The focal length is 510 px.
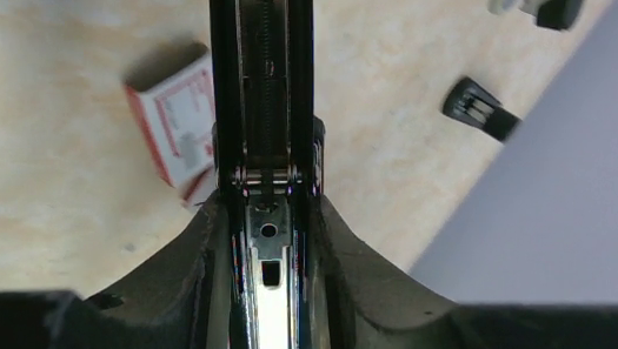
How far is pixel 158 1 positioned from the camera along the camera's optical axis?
7.67 inches

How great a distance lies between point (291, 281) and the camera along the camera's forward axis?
0.143 metres

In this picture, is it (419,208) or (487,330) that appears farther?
(419,208)

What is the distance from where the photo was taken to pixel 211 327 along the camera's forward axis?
8.8 centimetres

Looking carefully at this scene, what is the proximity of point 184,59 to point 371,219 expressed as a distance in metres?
0.348

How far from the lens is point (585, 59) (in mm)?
778

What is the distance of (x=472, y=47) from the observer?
0.453m

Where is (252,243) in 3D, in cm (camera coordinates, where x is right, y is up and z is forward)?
(-1.5, -1.8, 13.6)

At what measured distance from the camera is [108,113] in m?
0.212

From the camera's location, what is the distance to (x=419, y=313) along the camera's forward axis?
70 mm

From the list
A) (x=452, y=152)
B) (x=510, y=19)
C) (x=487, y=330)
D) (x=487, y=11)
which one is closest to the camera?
(x=487, y=330)

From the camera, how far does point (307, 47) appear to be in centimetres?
11.1

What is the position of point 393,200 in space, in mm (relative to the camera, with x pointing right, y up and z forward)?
(89, -27, 553)

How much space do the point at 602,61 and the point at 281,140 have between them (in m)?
0.798

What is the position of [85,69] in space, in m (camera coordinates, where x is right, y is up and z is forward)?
(-0.088, 0.041, 0.190)

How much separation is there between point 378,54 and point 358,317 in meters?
0.298

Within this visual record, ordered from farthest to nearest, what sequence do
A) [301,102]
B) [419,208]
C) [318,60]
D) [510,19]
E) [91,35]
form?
[419,208]
[510,19]
[318,60]
[91,35]
[301,102]

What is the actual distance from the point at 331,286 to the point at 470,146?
1.924ft

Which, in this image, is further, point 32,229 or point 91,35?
point 32,229

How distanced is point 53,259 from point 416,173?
392 mm

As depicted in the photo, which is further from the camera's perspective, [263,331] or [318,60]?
[318,60]

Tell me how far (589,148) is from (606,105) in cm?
6.8

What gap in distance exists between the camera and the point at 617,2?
2.508 feet
